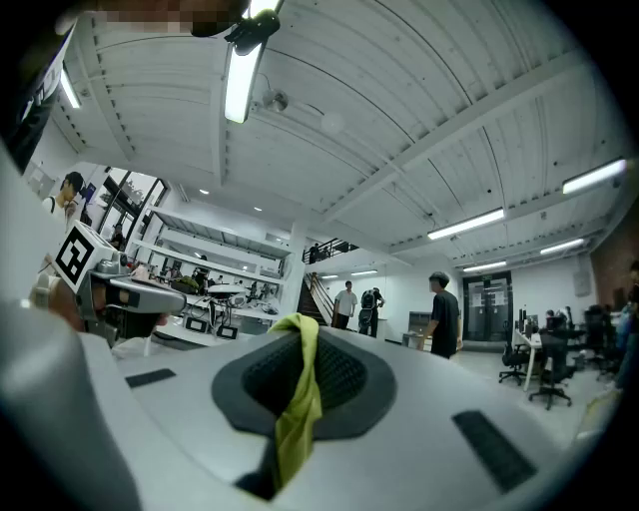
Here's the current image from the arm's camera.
The nearer to the camera, of the point at x=429, y=186 and the point at x=442, y=270, is the point at x=429, y=186.
Between the point at x=413, y=163 and the point at x=316, y=181, the nearer to the camera turns out to be the point at x=413, y=163.
Seen from the camera, the point at x=386, y=337 lies at a depth of 12.7ft.
Comparing the point at x=241, y=151 with the point at x=232, y=168, the object at greater depth is the point at x=232, y=168.
The Euclidean distance from the point at x=316, y=181 to the point at x=442, y=270 measures 12.4ft.
